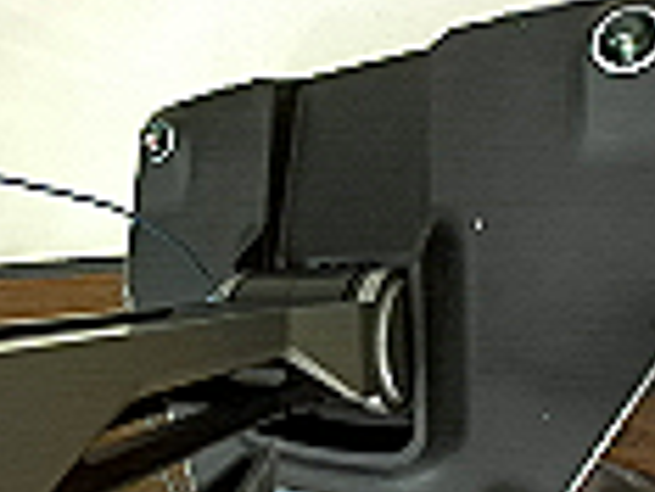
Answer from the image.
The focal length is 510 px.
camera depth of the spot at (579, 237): 39.9cm
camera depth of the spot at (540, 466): 38.5cm
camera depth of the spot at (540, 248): 41.1cm
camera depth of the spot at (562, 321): 39.4cm
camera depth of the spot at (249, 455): 14.1cm
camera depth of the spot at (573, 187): 40.6cm
